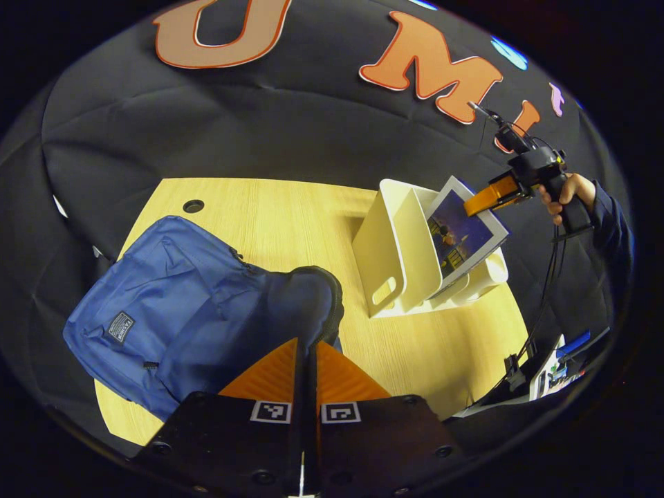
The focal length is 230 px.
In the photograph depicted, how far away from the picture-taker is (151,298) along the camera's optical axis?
0.23 metres

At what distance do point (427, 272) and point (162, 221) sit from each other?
1.678 feet

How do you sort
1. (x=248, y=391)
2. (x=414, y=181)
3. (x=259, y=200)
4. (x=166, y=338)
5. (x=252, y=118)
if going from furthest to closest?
(x=414, y=181) > (x=259, y=200) > (x=252, y=118) > (x=166, y=338) > (x=248, y=391)

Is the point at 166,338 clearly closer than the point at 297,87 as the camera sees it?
Yes

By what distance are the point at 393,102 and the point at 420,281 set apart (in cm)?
48.2

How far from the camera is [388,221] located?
16.20 inches

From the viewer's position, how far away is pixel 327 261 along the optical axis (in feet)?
1.66

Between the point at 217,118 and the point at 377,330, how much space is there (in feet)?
2.12

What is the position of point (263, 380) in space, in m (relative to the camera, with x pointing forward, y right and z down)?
(0.085, -0.030, 0.072)

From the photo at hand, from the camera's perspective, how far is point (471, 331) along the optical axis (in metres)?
0.48

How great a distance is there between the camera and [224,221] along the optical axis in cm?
49.9

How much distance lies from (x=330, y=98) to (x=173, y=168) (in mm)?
474

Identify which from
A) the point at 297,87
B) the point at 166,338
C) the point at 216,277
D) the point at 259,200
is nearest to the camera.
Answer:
the point at 166,338

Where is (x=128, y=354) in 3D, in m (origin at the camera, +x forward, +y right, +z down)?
(0.162, -0.259, 0.159)

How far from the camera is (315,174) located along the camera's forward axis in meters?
0.65

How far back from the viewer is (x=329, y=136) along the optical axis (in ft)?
1.66

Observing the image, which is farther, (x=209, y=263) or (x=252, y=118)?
(x=252, y=118)

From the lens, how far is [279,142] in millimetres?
504

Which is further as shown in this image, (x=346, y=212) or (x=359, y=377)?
(x=346, y=212)

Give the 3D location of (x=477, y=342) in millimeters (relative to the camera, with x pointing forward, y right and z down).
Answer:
(468, 419, 284)

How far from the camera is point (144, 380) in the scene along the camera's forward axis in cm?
15.5

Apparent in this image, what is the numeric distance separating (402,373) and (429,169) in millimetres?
693

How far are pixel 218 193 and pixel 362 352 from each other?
0.59 metres
